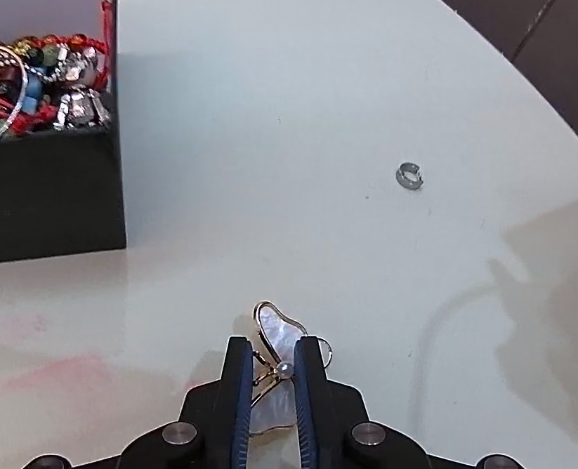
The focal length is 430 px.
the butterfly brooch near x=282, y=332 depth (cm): 13.7
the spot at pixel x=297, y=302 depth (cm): 14.8
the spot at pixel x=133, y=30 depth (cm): 20.3
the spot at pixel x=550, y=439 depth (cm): 14.0
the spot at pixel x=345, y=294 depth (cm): 15.4
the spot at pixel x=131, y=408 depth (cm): 11.6
